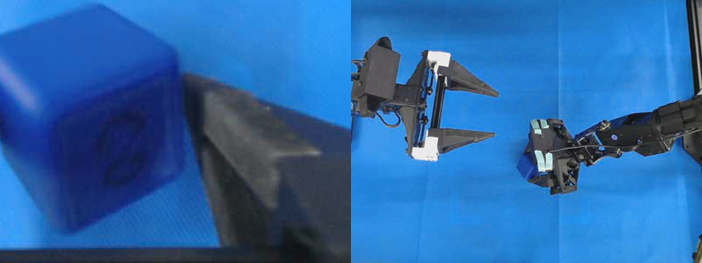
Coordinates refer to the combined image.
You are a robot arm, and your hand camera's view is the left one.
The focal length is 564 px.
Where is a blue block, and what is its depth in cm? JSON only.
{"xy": [82, 124], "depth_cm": 11.3}
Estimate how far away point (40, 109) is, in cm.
11.0
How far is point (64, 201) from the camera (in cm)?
11.8
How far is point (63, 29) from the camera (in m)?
0.136
